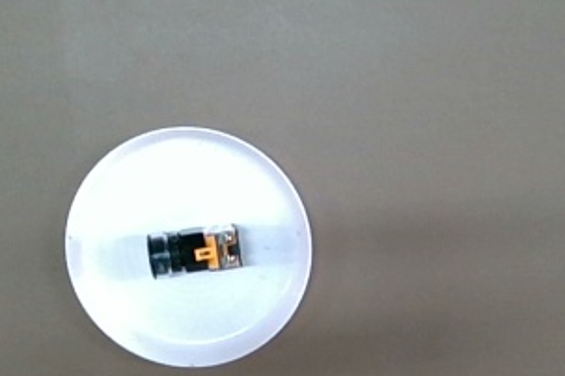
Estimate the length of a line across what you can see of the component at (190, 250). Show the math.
True size ≈ 6.5 cm
Edges: (150, 255), (239, 245)
Apparent size = √((239 − 150)² + (255 − 245)²) = 90 px
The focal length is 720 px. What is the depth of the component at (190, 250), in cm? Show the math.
Distance = focal length × true size / apparent size = 720 × 6.5 / 90 = 52.0 cm
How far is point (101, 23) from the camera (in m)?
0.520
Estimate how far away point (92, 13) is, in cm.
51.8
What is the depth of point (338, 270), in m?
0.569
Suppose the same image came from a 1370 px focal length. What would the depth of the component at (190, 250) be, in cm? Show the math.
Distance = focal length × true size / apparent size = 1370 × 6.5 / 90 = 98.9 cm
